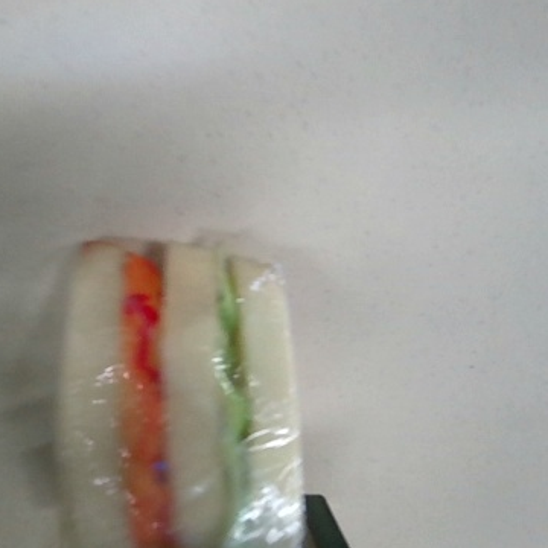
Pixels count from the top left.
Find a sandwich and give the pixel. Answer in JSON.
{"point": [177, 449]}
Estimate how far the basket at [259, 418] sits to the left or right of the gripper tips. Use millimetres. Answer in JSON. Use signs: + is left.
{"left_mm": null}
